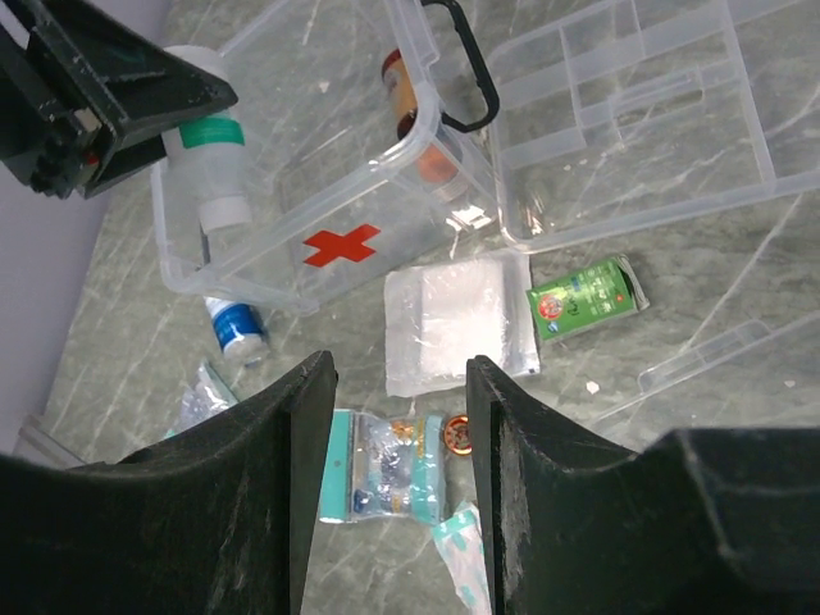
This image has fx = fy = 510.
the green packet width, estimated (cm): 3
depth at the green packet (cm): 29
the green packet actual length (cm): 6
